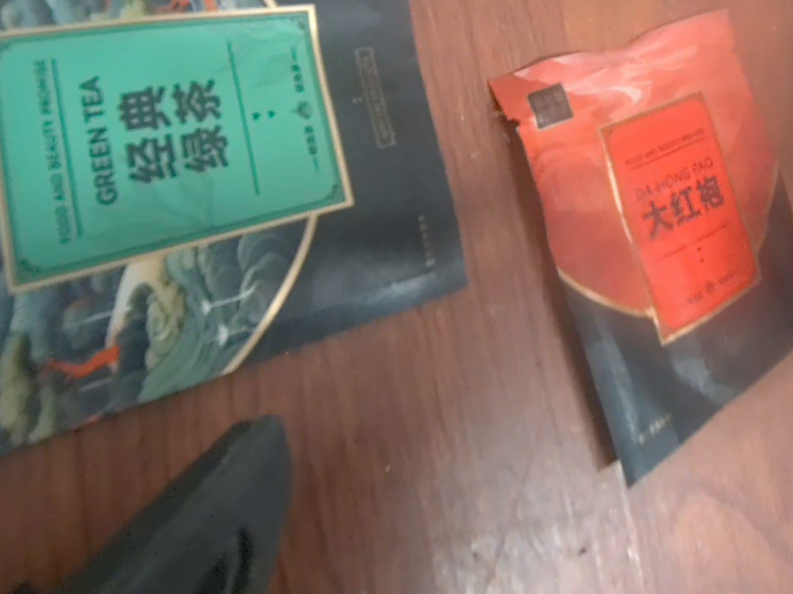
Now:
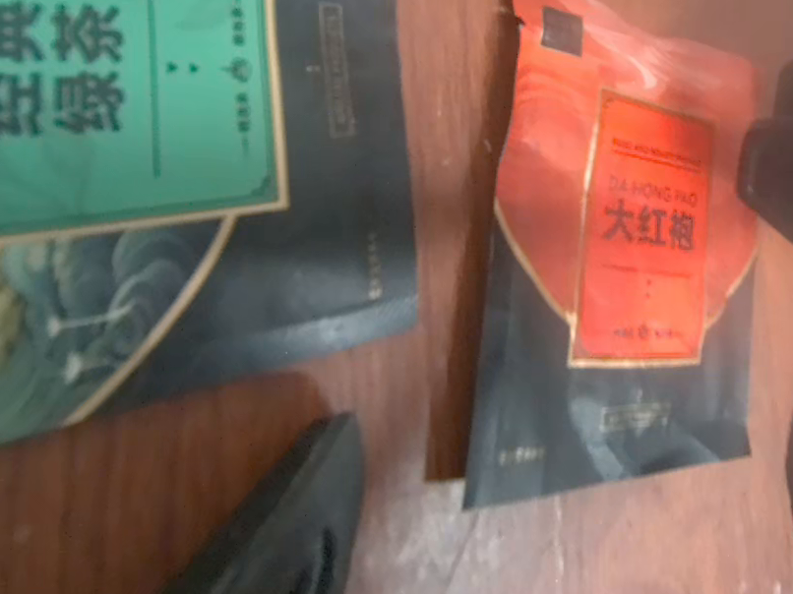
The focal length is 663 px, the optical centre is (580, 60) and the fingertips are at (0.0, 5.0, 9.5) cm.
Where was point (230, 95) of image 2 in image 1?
[300, 129]
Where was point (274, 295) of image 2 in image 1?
[354, 270]
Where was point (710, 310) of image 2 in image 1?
[755, 236]
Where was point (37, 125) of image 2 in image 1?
[174, 169]
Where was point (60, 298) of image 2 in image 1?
[207, 286]
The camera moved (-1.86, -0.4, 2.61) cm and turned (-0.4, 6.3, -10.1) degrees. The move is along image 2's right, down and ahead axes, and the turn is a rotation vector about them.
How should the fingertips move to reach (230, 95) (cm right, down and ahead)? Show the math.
Match in image 1: (300, 129)
Lens distortion: small
Without the rotation = (300, 129) rotated by (0.4, -6.3, 10.1) degrees = (202, 68)
Parallax in x = 202 - 230 = -28 px
Pixels from centre = 202 - 580 = -378 px
Depth = (focal length * move right - pixels from centre * move ahead) / parallax = (663 * (-1.86) - (-378) * 2.61) / (-28) = (-1233.18 - (-986.58)) / (-28) = -246.6 / (-28) = 8.8 cm
Right of the camera = (x - centre x) * depth / focal length = (230 - 580) * 8.8 / 663 = -4.6 cm
Down from the camera = (y - centre y) * depth / focal length = (95 - 60) * 8.8 / 663 = 0.5 cm
Offset = (right, down, depth) - fingertips = (-4.6, 0.5, 8.8) - (0.0, 5.0, 9.5) = (-4.6, -4.5, -0.7) cm
Between the fingers? no
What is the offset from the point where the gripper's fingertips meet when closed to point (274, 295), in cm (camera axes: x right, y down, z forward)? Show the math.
Match in image 1: (354, 270)
Lens distortion: small
Without the rotation = (354, 270) rotated by (0.4, -6.3, 10.1) degrees = (235, 224)
Parallax in y = 224 - 295 = -71 px
Pixels from centre = 224 - 60 = 164 px
Depth = (focal length * move down - pixels from centre * move ahead) / parallax = (663 * (-0.4) - 164 * 2.61) / (-71) = (-265.2 - 428.04) / (-71) = -693.24 / (-71) = 9.8 cm
Right of the camera ≈ -4.5 cm
Down from the camera ≈ 3.2 cm
Offset = (right, down, depth) - fingertips = (-4.5, 3.2, 9.8) - (0.0, 5.0, 9.5) = (-4.5, -1.8, 0.3) cm
Between the fingers? maybe
